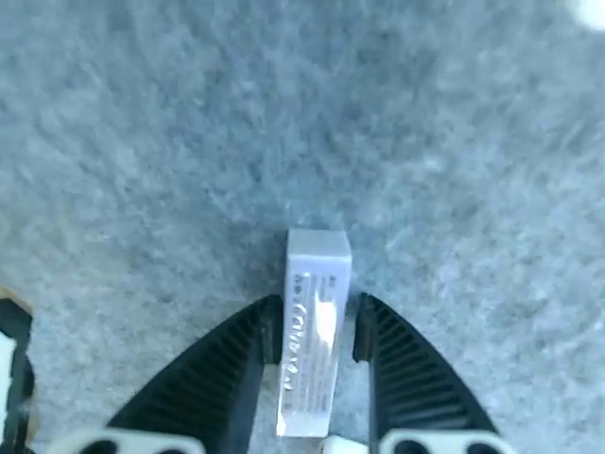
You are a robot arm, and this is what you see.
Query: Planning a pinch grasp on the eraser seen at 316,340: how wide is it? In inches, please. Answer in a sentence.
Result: The estimated width of the eraser seen at 316,340 is 0.5 in.
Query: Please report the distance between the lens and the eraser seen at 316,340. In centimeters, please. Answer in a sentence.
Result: The depth of the eraser seen at 316,340 is 10.1 cm.
